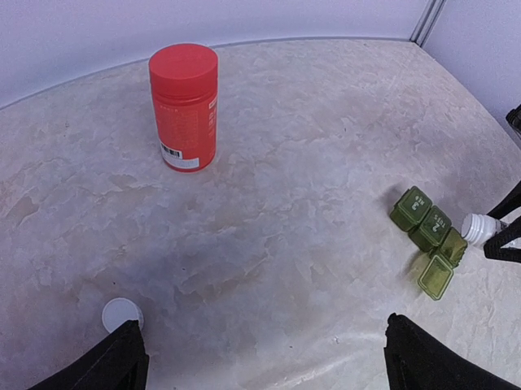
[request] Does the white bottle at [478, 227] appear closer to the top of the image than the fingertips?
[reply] Yes.
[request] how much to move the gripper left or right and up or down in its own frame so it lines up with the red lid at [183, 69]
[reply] Left: 5.4 centimeters and up: 8.6 centimeters.
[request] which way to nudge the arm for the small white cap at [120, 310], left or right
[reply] Left.
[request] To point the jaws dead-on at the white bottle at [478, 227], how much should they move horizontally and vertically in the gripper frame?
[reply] Right: 19.6 centimeters and down: 3.1 centimeters.
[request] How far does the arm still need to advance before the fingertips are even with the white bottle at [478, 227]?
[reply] 11.1 centimeters.
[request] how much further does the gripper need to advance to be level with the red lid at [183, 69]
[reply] 13.9 centimeters.
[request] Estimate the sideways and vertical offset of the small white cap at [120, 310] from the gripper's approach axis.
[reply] Left: 10.2 centimeters and down: 6.5 centimeters.
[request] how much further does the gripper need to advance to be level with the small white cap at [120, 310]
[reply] 6.1 centimeters.
